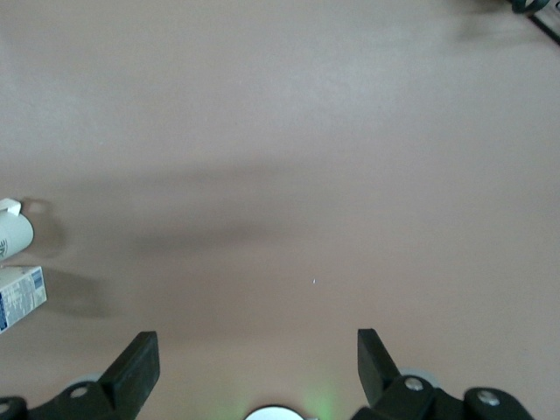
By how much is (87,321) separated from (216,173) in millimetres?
393

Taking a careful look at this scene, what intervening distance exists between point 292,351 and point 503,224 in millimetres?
452

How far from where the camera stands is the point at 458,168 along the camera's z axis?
56.4 centimetres

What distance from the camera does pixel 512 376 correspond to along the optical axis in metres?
0.671

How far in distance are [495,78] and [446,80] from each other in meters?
0.076

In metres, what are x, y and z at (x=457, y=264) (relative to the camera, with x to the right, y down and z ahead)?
(0.317, 0.097, 0.609)

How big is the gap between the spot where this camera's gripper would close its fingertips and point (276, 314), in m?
0.496

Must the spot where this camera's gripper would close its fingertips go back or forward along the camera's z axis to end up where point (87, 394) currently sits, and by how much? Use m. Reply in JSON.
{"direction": "back", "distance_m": 0.062}

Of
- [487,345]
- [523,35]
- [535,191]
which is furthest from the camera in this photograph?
[487,345]

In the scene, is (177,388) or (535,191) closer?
(535,191)

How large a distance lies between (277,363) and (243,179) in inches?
14.69

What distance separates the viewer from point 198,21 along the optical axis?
1.676 ft

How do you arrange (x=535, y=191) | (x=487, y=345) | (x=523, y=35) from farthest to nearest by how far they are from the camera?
(x=487, y=345)
(x=535, y=191)
(x=523, y=35)

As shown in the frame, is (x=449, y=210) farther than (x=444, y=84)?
Yes

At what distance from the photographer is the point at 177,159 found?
1.861ft

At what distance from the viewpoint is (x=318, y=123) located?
1.798 ft

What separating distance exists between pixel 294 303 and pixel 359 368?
50.0 cm

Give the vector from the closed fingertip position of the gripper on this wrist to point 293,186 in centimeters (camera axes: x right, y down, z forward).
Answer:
(3.0, -10.1, 41.2)

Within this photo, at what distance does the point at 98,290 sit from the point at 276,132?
0.443m

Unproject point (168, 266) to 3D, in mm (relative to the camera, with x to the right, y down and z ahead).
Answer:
(-208, 101, 619)

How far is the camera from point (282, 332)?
65.2 centimetres

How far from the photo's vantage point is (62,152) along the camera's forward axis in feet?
1.858

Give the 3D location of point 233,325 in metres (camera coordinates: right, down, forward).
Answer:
(-0.094, 0.220, 0.650)

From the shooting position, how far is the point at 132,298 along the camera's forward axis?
0.637 metres

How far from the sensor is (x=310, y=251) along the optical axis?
607 mm

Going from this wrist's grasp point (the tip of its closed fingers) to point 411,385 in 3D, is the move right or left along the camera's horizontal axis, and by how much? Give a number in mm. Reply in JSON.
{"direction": "right", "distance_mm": 50}

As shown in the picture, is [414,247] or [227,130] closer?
[227,130]
